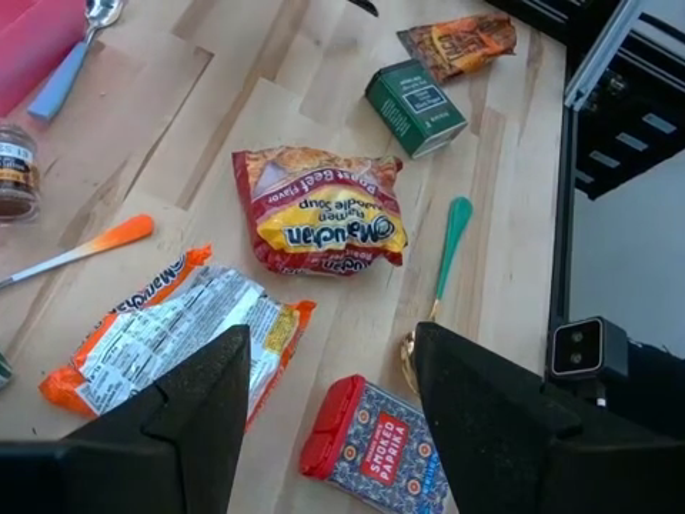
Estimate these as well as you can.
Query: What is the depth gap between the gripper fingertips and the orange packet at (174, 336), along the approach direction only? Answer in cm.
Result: Close to 14.3 cm.
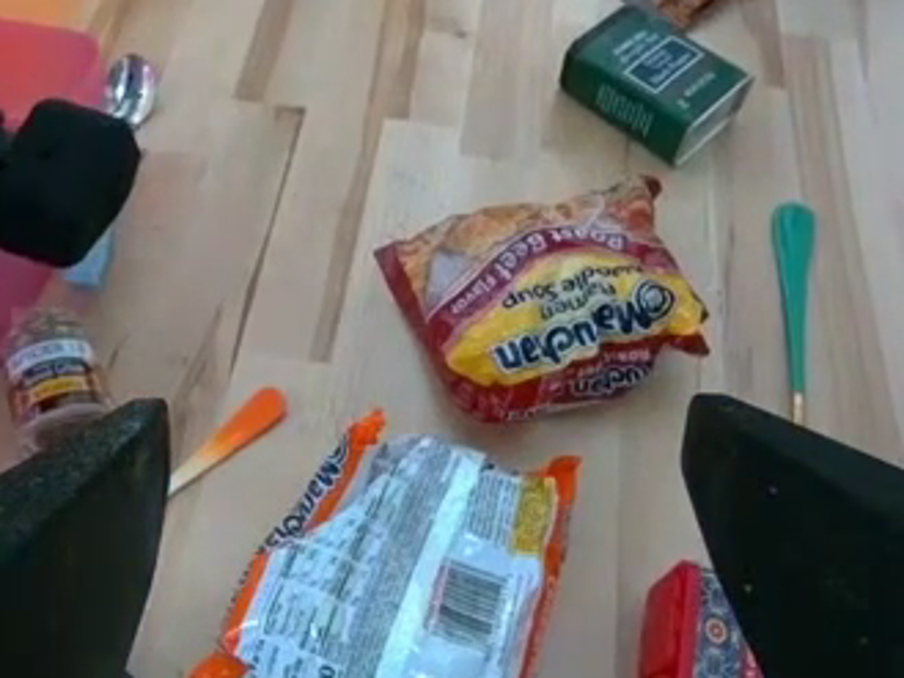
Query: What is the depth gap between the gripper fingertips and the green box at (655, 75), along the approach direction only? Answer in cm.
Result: Close to 37.6 cm.
